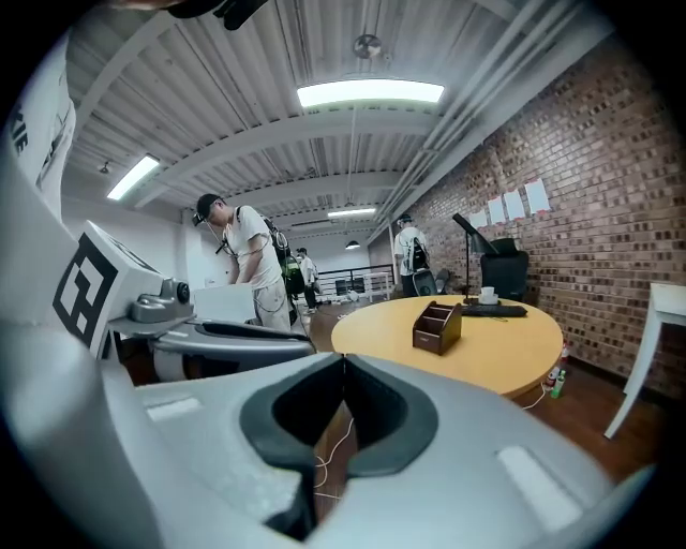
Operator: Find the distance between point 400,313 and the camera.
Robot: 84.2 cm.
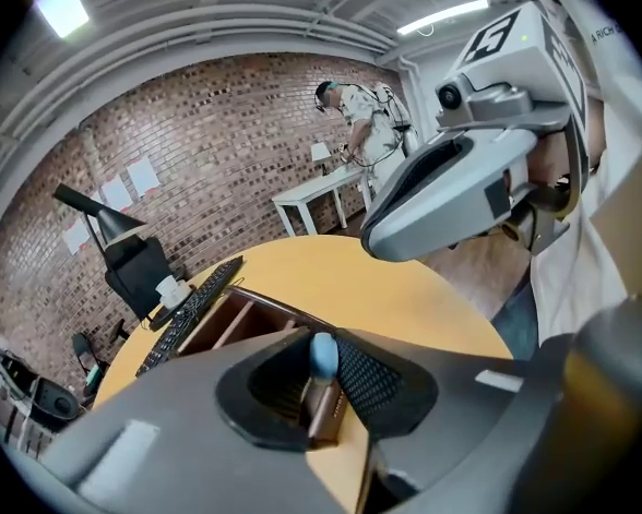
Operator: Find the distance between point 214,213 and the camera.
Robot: 131.7 cm.
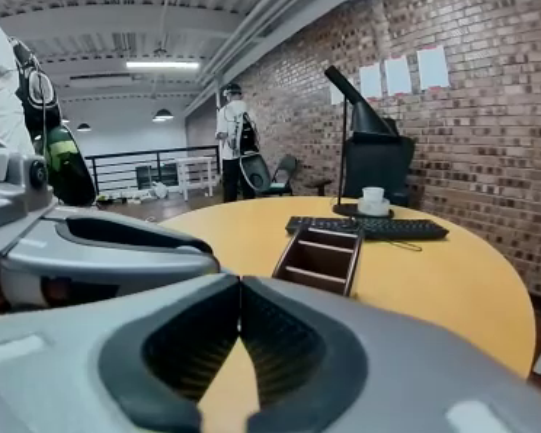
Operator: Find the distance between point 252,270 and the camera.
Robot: 47.1 cm.
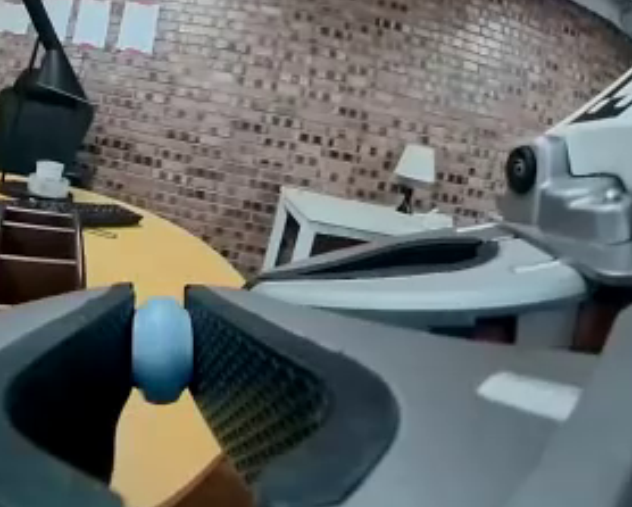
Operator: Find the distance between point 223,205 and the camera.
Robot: 187.7 cm.
